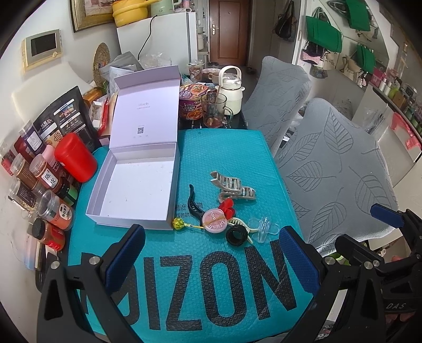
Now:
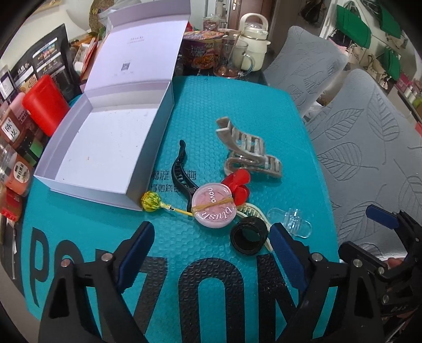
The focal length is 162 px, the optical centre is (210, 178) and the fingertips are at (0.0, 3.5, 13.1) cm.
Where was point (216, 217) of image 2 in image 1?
[217, 226]
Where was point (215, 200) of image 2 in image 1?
[215, 218]
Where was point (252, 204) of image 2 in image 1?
[237, 217]
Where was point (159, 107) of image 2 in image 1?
[173, 164]
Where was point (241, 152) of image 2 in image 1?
[226, 189]
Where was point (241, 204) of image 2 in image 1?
[230, 218]
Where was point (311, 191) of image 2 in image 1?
[279, 204]
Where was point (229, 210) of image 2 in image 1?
[223, 222]
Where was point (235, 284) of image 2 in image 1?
[233, 265]
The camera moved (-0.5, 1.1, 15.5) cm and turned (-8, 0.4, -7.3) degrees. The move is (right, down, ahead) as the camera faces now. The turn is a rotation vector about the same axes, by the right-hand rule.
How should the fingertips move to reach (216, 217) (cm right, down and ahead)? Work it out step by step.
Same point in image 1: (217, 226)
Lens distortion: too large to triangulate
Depth ≈ 17.5 cm
Right of the camera = (x - centre x) × depth / focal length = (216 - 210) × 17.5 / 162 = 0.6 cm
Down from the camera = (y - centre y) × depth / focal length = (217 - 178) × 17.5 / 162 = 4.2 cm
Offset = (right, down, depth) - fingertips = (0.6, 4.2, 17.5) - (0.0, 3.5, 13.1) = (0.6, 0.7, 4.4) cm
Would closing now pinch that exact spot? no
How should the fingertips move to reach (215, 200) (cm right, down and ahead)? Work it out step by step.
Same point in image 1: (215, 218)
Lens distortion: small
Corrected for the turn = (215, 218) rotated by (8, -0.4, 7.3) degrees = (210, 195)
Shift in x = 210 - 215 = -5 px, too small to triangulate
Depth ≈ 18.6 cm
Right of the camera = (x - centre x) × depth / focal length = (215 - 210) × 18.6 / 162 = 0.6 cm
Down from the camera = (y - centre y) × depth / focal length = (200 - 178) × 18.6 / 162 = 2.5 cm
Offset = (right, down, depth) - fingertips = (0.6, 2.5, 18.6) - (0.0, 3.5, 13.1) = (0.6, -1.0, 5.5) cm
Would closing now pinch that exact spot? no
